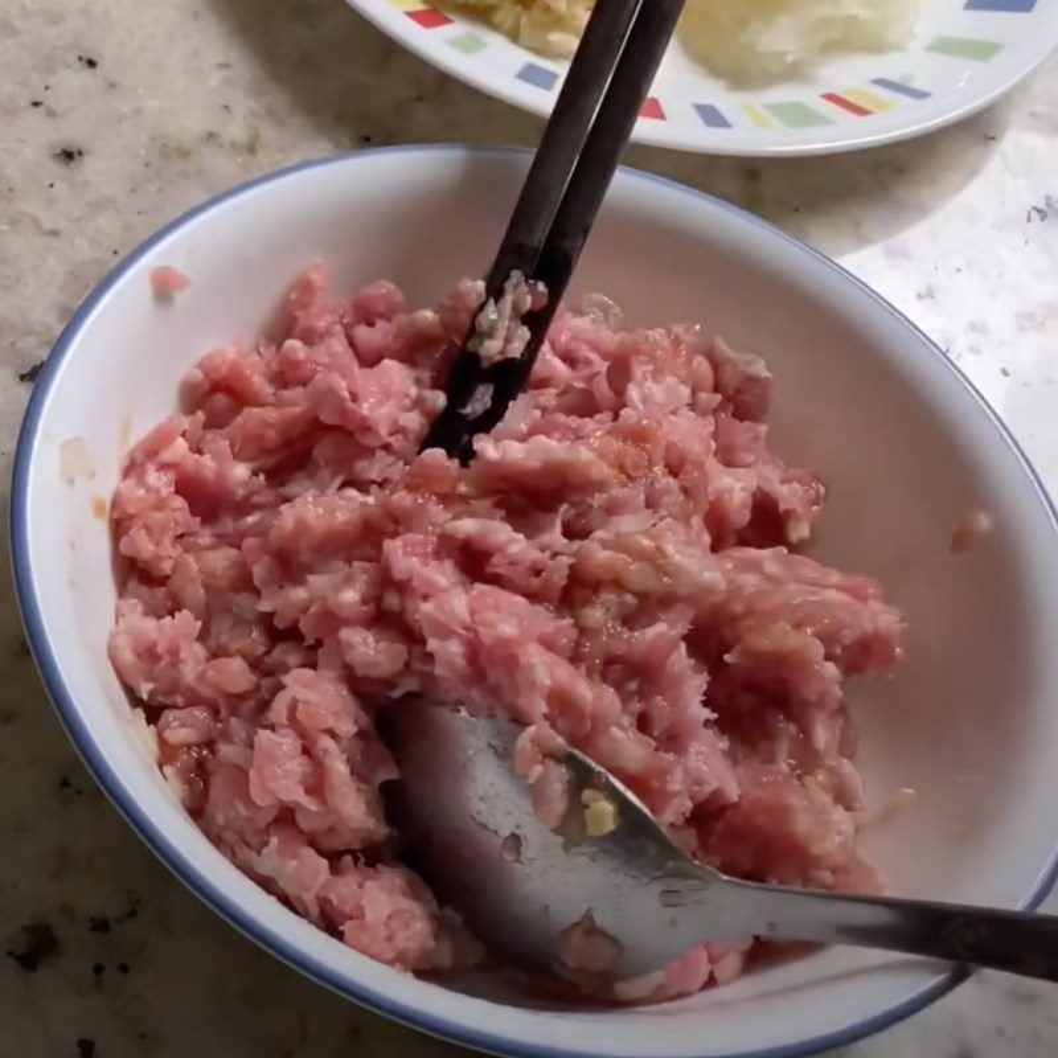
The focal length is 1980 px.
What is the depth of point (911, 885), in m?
0.335
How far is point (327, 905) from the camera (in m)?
0.315
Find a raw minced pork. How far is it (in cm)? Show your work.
Location: (486, 606)
Edges: (121, 542), (888, 664)
Size in the image = √((888 - 121)² + (664 - 542)²) = 777 px
Real size ≈ 13.5 cm
Depth = focal length × real size / size in the image = 1980 × 13.5 / 777 = 34.4 cm
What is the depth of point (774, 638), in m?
0.341
